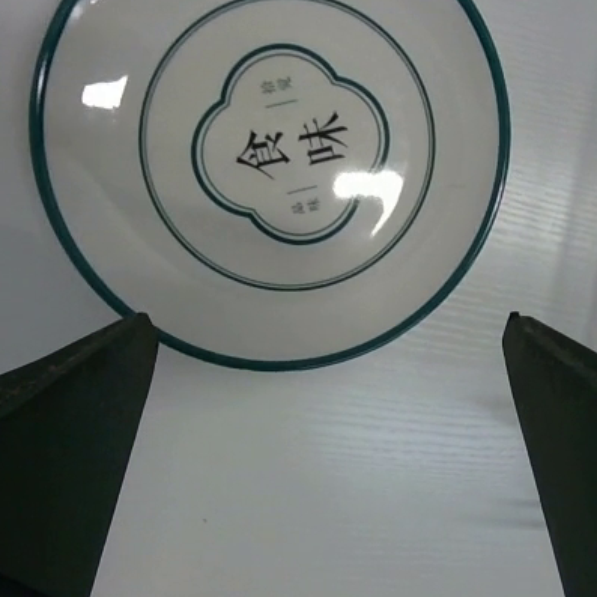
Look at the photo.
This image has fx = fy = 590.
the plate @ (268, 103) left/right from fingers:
25 millimeters to the left
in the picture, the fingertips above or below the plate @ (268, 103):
below
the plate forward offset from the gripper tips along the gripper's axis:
111 millimeters
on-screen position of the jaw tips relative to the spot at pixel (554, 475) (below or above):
above
